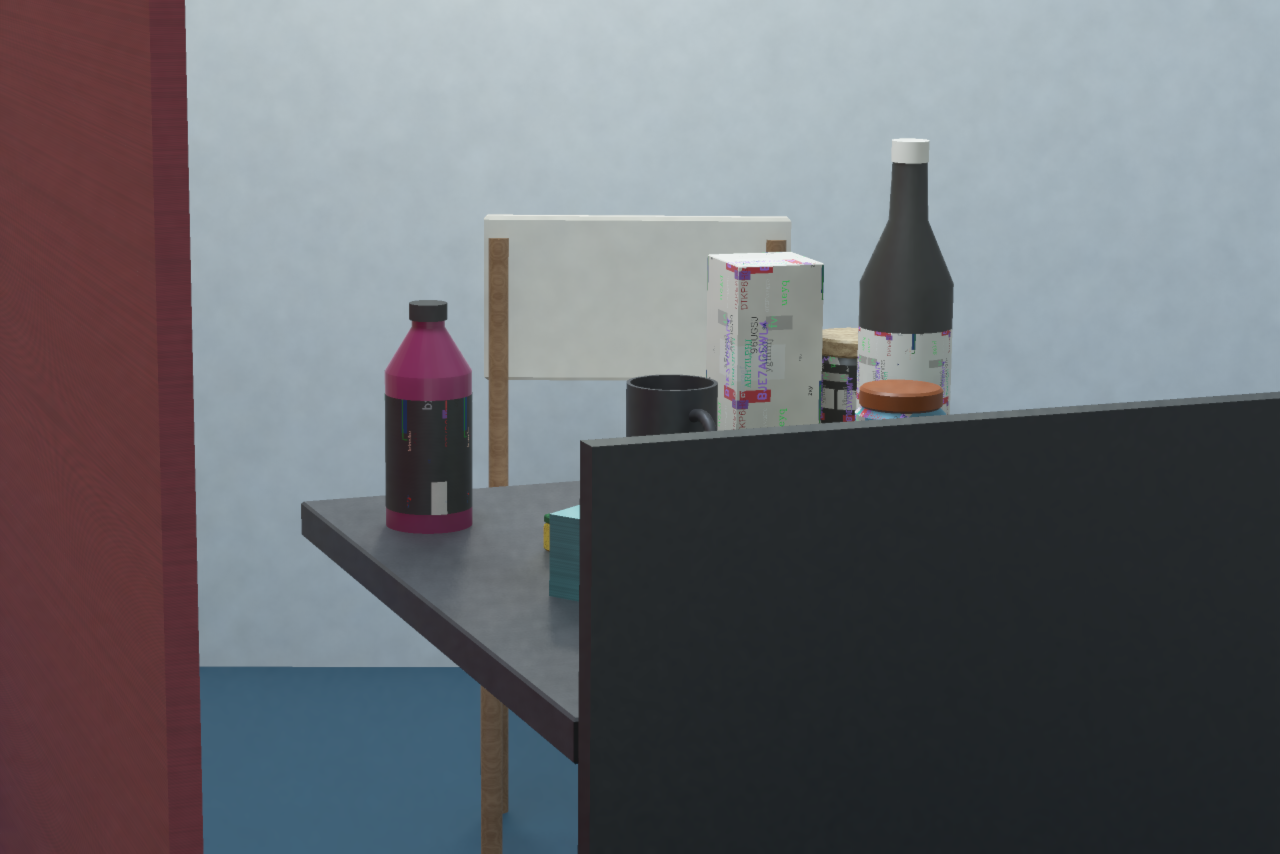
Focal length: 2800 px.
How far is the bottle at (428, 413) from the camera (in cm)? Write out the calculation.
Real span ≈ 18.2 cm
Opposite edges: (428, 300), (428, 533)
Apparent span = 533 − 300 = 233 px
Depth = focal length × real span / apparent span = 2800 × 18.2 / 233 = 218.7 cm
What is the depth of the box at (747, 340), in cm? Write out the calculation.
Real span ≈ 9.7 cm
Opposite edges: (707, 340), (821, 342)
Apparent span = √((821 − 707)² + (342 − 340)²) = 114 px
Depth = focal length × real span / apparent span = 2800 × 9.7 / 114 = 238.2 cm
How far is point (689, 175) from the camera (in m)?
4.546
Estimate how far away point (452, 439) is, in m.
2.184
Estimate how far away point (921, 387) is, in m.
2.073
